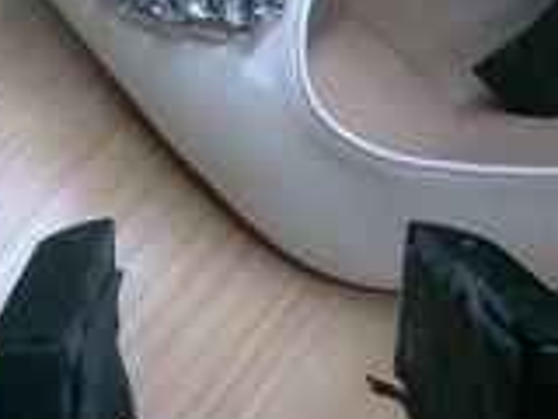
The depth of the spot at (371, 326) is 18.5 cm.
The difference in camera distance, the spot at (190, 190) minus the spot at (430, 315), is 8.1 cm.
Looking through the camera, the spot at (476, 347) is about 8.7 cm away.
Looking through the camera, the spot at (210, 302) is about 16.9 cm away.
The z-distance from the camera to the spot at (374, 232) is 16.5 cm.
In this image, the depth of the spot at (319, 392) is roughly 16.9 cm.
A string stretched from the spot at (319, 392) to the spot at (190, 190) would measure 5.6 cm.
